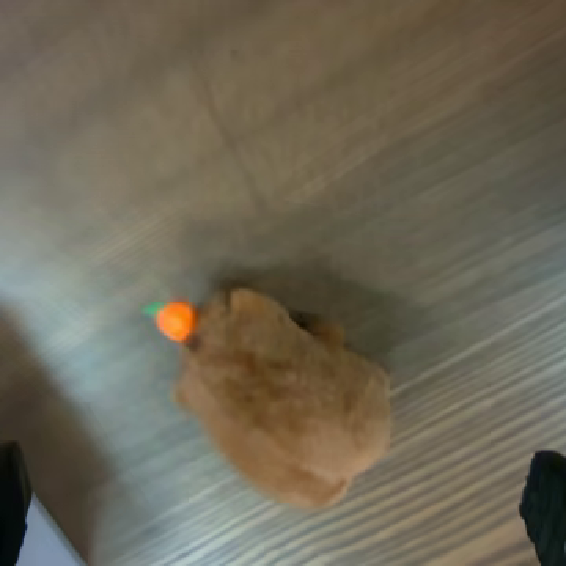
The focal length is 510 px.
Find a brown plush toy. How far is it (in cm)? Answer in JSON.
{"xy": [283, 393], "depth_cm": 21.6}
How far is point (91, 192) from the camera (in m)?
0.295
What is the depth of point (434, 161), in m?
0.282
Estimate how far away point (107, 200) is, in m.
0.295
